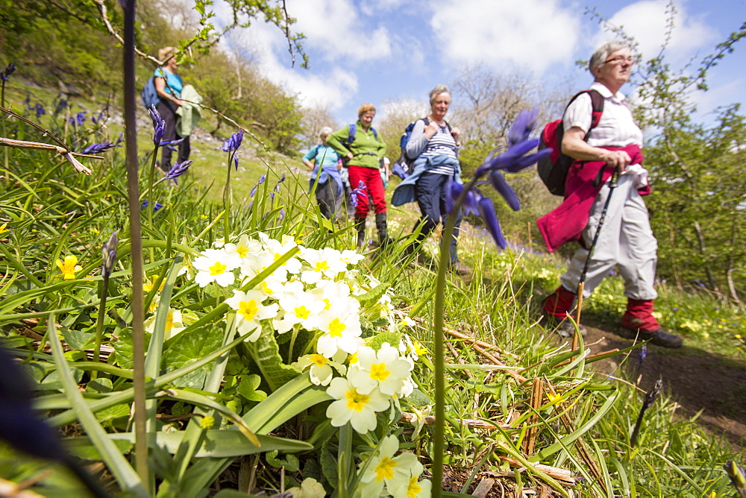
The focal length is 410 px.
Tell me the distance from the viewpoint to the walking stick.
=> 2.15 metres.
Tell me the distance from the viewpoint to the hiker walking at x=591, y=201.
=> 2.37 metres.
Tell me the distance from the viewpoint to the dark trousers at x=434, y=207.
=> 3.29 metres.
